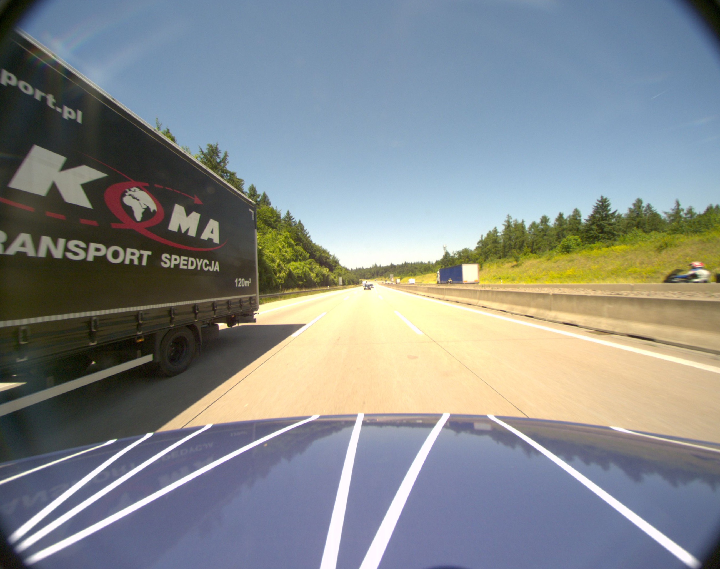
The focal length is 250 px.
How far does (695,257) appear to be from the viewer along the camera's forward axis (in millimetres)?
25361

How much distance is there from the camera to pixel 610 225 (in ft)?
246

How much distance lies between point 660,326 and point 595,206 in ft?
329

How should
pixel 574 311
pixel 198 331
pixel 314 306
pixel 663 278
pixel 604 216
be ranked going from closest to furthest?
1. pixel 198 331
2. pixel 574 311
3. pixel 314 306
4. pixel 663 278
5. pixel 604 216

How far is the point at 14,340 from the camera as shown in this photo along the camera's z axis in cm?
230

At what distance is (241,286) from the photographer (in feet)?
22.0

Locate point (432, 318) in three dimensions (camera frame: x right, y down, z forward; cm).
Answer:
(321, 140, 1147)

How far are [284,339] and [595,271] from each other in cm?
4325

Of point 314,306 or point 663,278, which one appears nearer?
point 314,306

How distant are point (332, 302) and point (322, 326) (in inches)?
482

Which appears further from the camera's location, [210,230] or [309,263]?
[309,263]

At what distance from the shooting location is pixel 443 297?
21459 millimetres

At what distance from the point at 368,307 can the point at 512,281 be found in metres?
45.9

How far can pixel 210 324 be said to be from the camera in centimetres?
519

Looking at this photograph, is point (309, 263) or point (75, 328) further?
point (309, 263)

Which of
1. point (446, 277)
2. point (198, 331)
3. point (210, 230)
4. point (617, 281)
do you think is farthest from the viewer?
point (446, 277)

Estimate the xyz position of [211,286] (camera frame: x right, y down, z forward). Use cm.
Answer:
(-314, -2, 530)

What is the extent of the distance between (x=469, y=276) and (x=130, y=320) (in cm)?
3854

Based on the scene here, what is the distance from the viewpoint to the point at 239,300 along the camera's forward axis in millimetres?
6413

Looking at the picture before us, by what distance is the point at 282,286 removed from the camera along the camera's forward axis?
38604 millimetres

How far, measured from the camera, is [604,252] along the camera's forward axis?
37362 millimetres

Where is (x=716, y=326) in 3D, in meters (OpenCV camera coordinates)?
(6.83, 0.76, 4.86)

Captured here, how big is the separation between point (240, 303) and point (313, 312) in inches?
342
